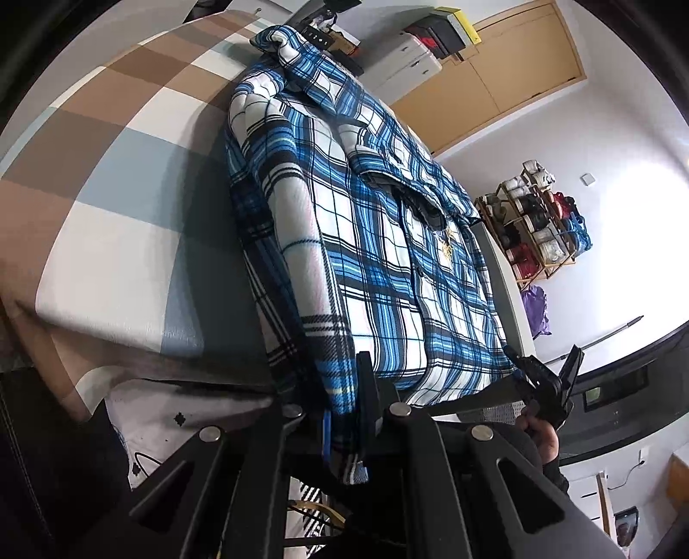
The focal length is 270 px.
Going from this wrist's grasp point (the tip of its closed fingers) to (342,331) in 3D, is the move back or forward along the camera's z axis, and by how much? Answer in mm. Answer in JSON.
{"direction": "back", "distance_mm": 33}

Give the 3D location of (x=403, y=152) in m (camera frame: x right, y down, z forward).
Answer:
(0.090, -0.212, 0.350)

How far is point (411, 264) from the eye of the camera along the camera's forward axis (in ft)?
0.868

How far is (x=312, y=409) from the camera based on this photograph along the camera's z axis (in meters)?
0.089

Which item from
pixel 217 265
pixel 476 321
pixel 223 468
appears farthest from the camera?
pixel 476 321

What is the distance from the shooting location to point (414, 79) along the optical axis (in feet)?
3.581

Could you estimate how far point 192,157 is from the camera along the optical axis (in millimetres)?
135

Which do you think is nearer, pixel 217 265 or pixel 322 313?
pixel 322 313

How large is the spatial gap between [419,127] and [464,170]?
53.4 cm

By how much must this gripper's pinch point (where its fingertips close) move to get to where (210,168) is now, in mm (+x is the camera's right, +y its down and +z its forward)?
(-87, -117, 13)

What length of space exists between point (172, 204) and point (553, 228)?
165.1 cm

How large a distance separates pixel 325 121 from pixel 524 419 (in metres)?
0.502

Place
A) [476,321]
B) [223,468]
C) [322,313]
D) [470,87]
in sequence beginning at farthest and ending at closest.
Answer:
[470,87] → [476,321] → [322,313] → [223,468]

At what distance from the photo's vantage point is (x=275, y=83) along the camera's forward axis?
186 millimetres

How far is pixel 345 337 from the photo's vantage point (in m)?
0.098

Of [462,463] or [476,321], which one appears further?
[476,321]

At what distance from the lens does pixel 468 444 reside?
0.064 meters

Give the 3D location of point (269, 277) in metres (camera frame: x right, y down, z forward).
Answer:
(-0.036, -0.008, 0.123)

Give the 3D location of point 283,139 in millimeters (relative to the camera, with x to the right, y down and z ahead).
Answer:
(-31, -79, 115)

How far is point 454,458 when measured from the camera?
65 millimetres

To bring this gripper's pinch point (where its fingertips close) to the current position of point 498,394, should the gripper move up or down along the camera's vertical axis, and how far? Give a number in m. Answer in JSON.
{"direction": "down", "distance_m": 0.179}

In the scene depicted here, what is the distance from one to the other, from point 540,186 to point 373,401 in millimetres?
1747

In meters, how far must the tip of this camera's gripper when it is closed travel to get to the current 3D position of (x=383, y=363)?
0.048

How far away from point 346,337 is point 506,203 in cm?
182.0

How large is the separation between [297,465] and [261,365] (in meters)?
0.070

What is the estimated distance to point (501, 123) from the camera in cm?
167.6

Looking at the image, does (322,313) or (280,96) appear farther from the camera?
(280,96)
